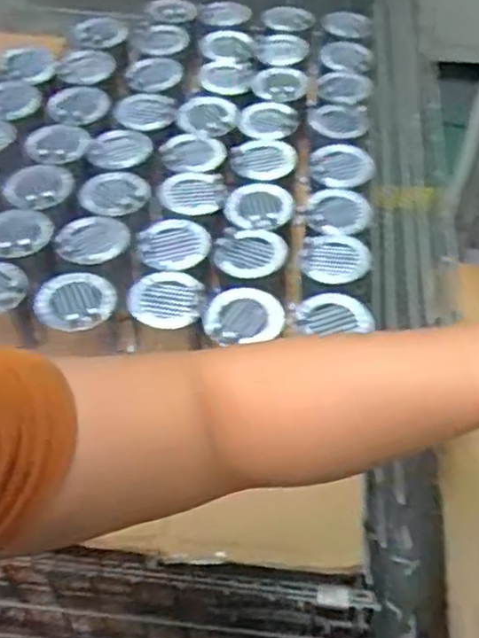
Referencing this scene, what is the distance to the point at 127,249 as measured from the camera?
0.894 meters

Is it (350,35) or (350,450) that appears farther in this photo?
(350,35)

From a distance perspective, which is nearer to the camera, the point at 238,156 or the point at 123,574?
the point at 123,574

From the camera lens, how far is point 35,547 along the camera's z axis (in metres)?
0.326

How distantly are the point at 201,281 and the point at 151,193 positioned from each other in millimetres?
167

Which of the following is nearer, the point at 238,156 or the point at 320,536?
the point at 320,536

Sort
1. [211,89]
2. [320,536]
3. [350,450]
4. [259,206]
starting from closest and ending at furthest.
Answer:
[350,450]
[320,536]
[259,206]
[211,89]

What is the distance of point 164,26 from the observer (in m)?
1.232

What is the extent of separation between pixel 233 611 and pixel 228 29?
0.934 m

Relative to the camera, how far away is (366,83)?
3.743ft

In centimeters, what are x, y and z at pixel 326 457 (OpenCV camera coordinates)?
(4.5, 7.0, 35.8)

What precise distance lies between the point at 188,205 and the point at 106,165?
144 millimetres

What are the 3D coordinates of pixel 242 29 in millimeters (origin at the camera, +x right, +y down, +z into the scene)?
(7, -504, 1232)

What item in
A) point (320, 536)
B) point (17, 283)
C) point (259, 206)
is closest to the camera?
point (320, 536)

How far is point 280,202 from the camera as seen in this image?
0.935m

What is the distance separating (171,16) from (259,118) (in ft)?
1.064

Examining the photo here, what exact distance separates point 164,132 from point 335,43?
37.3 centimetres

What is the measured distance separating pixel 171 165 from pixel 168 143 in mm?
43

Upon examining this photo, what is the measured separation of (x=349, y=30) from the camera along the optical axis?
1.258 m

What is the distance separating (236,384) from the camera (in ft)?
1.193

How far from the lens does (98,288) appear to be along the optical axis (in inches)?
33.97

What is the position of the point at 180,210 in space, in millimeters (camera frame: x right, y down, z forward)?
(-77, -145, 950)

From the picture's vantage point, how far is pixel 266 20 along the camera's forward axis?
1.228m
